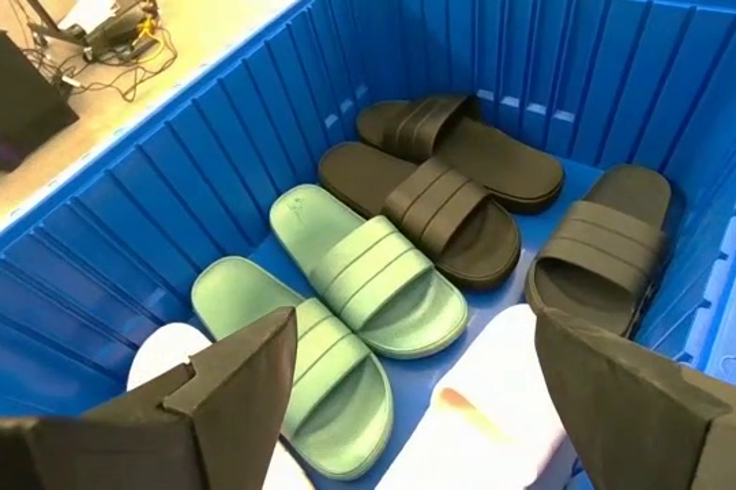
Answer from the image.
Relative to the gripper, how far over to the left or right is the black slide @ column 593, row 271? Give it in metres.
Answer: Right 0.168 m.
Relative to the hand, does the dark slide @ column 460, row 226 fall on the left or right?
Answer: Right.
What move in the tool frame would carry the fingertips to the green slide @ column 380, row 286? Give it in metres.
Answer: Left 0.008 m, down 0.111 m, forward 0.263 m.
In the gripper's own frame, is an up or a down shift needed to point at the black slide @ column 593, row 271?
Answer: Down.
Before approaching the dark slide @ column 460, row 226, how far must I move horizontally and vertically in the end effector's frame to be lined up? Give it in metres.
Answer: Right 0.071 m, down 0.074 m.
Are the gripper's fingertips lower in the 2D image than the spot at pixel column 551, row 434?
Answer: No.
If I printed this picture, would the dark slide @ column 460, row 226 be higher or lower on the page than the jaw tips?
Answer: Higher.
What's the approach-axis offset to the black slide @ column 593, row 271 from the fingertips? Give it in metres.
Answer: 0.240 m.
